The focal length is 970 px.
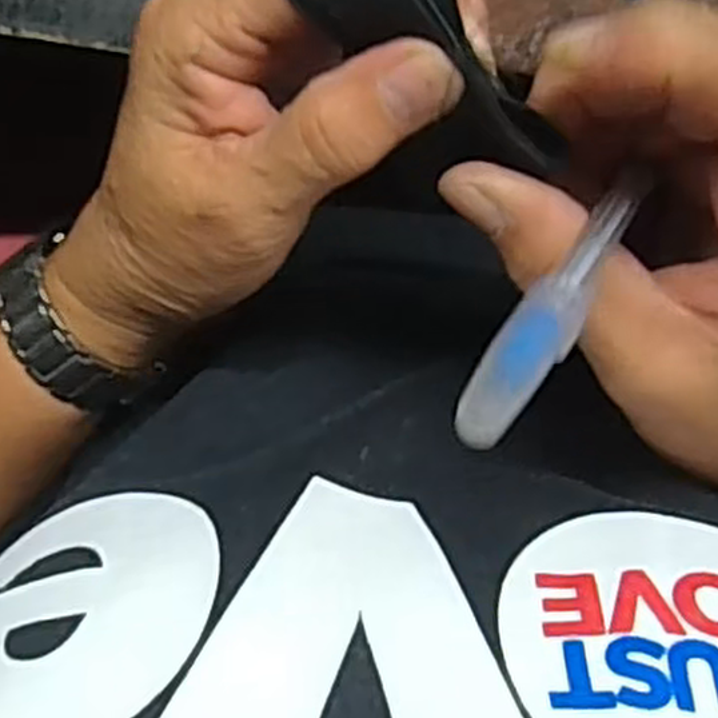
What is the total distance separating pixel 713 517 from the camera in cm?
23.3

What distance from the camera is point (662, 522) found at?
0.23 m

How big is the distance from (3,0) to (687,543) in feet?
0.78

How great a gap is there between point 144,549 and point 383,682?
54 mm

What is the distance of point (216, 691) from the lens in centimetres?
18.5

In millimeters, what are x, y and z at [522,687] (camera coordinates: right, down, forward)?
(31, 61, 200)

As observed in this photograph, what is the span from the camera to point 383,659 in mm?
197

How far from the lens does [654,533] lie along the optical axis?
226mm

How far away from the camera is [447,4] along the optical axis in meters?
0.18

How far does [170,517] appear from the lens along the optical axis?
21.6 centimetres

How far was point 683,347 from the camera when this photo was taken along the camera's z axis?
8.14 inches

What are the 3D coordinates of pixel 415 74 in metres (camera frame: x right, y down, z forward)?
(0.011, -0.057, 0.186)

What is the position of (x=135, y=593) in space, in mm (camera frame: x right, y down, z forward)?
(-43, 43, 198)

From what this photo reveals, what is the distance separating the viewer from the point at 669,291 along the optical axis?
0.21 metres

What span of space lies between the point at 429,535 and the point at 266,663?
48mm

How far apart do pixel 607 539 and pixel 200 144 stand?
0.13 meters

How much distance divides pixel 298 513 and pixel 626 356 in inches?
3.05
